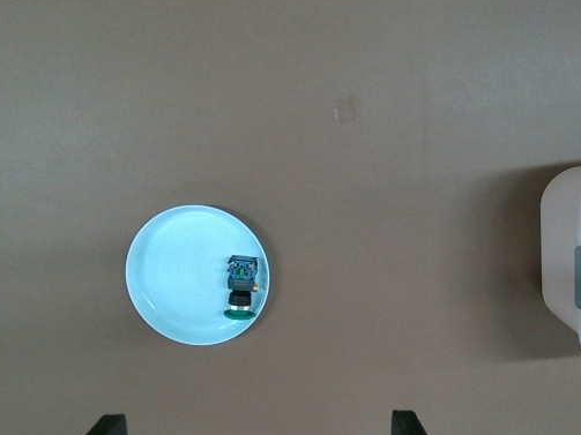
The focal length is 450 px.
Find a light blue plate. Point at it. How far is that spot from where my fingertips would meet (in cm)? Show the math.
Where the fingertips would meet: pixel (262, 419), depth ≈ 16.4 cm
Light blue plate: pixel (179, 254), depth ≈ 57.6 cm
Ahead = object depth − fingertip depth = 57.6 − 16.4 = 41.2 cm
Right of the fingertips ≈ -13.2 cm
Down from the fingertips ≈ -5.8 cm
Total distance = √(ahead² + right² + down²) = √(41.2² + (-13.2)² + (-5.8)²) = 43.6 cm
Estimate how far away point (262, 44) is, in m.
0.530
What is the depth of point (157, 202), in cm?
56.9
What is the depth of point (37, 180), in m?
0.569
